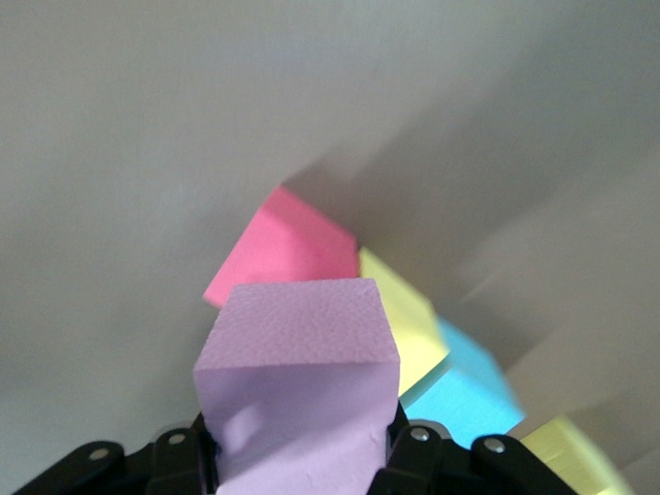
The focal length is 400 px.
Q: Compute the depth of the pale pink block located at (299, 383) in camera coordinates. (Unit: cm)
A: 11.3 cm.
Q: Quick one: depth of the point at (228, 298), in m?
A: 0.148 m.
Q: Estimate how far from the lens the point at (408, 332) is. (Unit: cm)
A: 21.2 cm.
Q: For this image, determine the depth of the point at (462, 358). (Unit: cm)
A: 24.6 cm.
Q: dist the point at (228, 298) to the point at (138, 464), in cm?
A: 5.9 cm.
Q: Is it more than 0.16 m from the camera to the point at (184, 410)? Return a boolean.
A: True
